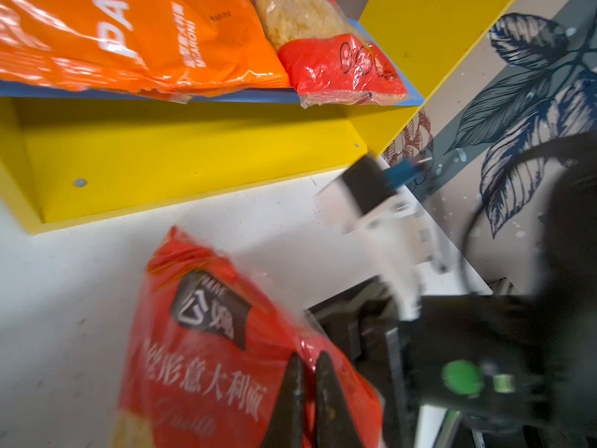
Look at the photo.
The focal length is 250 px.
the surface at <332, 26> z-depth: 237 millimetres.
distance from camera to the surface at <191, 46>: 167 millimetres.
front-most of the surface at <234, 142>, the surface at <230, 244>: The surface at <230, 244>.
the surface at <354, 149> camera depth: 489 millimetres.
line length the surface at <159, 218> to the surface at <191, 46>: 173 millimetres.
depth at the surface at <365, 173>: 151 millimetres.
